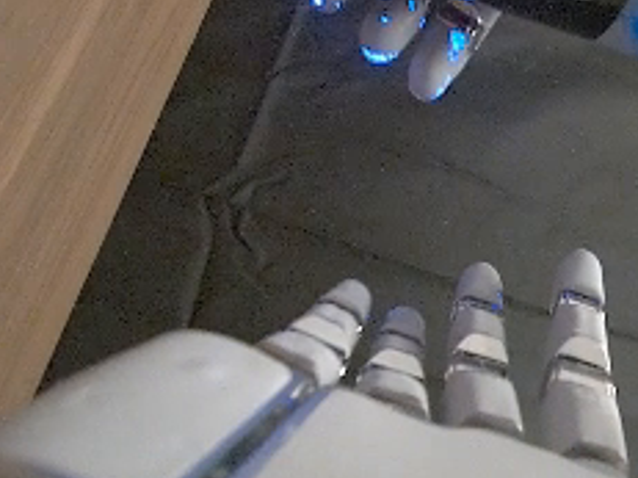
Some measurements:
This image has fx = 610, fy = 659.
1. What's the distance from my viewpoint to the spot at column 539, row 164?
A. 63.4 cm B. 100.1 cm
A
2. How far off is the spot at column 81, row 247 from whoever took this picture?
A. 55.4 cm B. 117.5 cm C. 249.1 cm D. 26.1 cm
A
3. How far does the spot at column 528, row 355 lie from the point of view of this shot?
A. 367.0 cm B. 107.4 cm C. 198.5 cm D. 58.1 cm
D
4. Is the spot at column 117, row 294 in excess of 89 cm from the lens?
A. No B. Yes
A
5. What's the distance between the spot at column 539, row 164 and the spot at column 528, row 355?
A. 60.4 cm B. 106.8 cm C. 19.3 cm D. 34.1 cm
C
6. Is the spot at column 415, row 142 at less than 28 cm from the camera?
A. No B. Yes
A
